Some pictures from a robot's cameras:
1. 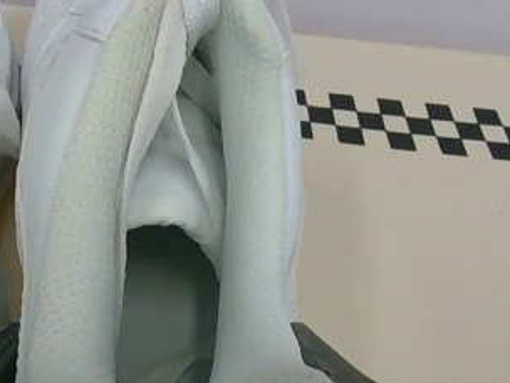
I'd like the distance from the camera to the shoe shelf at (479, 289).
about 25.8 centimeters
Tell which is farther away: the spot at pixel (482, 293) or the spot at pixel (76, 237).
the spot at pixel (482, 293)
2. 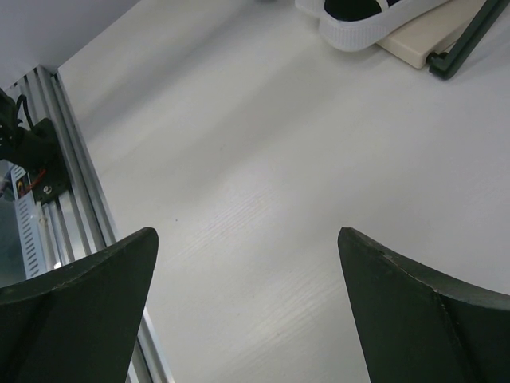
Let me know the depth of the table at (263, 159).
about 41.8 centimeters
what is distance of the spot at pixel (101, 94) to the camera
about 60.4 centimeters
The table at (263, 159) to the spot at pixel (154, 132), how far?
about 20.8 centimeters
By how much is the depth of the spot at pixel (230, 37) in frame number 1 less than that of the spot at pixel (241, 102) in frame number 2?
34.1 centimeters
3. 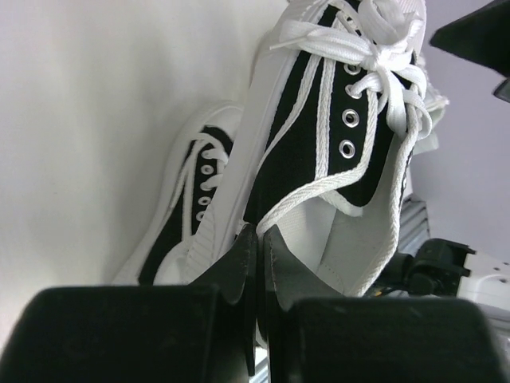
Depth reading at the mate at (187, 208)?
about 23.0 centimeters
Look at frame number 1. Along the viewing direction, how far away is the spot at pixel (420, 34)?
about 37.9 centimeters
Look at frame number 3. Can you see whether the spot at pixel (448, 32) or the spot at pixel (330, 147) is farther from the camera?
the spot at pixel (448, 32)
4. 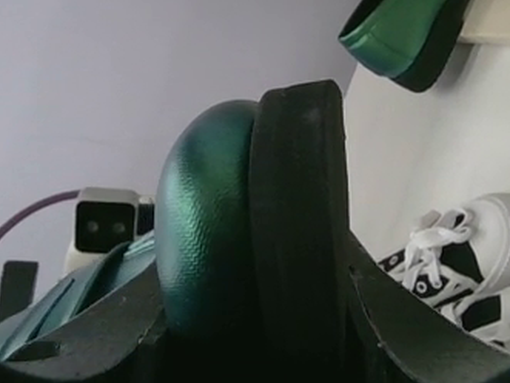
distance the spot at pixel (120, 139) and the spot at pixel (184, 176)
about 86.7 centimeters
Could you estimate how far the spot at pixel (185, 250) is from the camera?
about 8.2 centimeters
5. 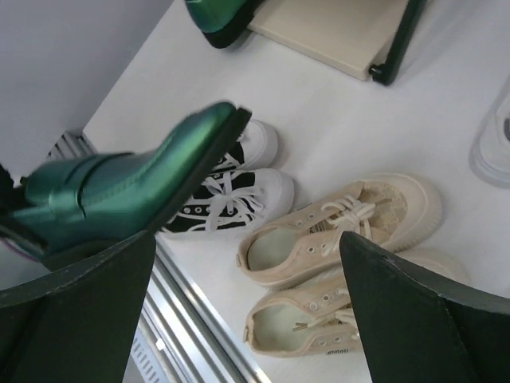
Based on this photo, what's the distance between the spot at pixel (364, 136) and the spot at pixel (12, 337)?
about 43.6 centimeters
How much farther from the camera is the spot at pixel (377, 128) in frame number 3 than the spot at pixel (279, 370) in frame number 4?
6.6 centimeters
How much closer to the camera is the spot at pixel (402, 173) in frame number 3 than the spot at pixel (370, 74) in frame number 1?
20.6 centimeters
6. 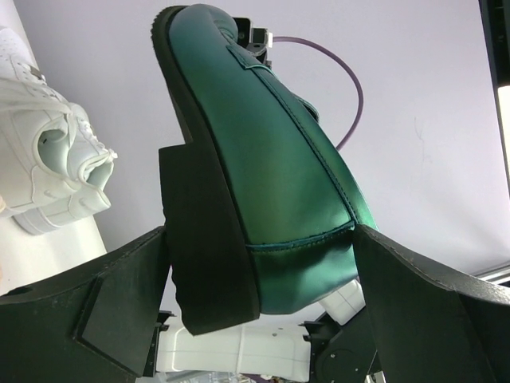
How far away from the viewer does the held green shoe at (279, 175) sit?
about 13.5 centimeters
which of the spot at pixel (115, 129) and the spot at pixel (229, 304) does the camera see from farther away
the spot at pixel (115, 129)
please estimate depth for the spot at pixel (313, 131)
about 14.3 centimeters
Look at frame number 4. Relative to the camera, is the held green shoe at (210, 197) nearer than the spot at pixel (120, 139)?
yes
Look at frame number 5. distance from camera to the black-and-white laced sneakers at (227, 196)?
about 43.5 centimeters
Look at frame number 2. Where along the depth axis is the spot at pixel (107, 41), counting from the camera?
about 67.2 centimeters
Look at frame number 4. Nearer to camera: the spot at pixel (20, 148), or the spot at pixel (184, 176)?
the spot at pixel (184, 176)
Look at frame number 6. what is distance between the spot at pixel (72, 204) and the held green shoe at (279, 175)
about 38.5 centimeters
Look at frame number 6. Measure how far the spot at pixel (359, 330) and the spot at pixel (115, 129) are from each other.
about 60.1 centimeters
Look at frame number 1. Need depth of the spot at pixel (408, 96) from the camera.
about 34.5 centimeters
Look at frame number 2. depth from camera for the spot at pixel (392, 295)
about 9.3 centimeters
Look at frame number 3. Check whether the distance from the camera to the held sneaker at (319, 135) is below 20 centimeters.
yes
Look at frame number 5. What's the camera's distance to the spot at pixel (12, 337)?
about 6.0 centimeters
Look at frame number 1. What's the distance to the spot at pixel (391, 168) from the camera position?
about 30.2 centimeters
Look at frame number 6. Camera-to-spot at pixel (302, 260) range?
about 13.2 centimeters
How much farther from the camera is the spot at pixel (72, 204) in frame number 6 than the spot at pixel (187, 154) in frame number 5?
21.3 centimeters
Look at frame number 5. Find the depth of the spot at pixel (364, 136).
about 43.3 centimeters
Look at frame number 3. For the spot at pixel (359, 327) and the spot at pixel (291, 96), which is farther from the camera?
the spot at pixel (291, 96)
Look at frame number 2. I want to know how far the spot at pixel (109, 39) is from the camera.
about 67.4 centimeters
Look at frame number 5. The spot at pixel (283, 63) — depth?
about 53.5 centimeters
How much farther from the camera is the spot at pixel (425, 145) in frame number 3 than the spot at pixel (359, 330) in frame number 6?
12.6 centimeters
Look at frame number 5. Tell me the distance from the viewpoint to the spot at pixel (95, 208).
about 23.8 centimeters
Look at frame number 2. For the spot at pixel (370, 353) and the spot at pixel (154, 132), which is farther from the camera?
the spot at pixel (154, 132)
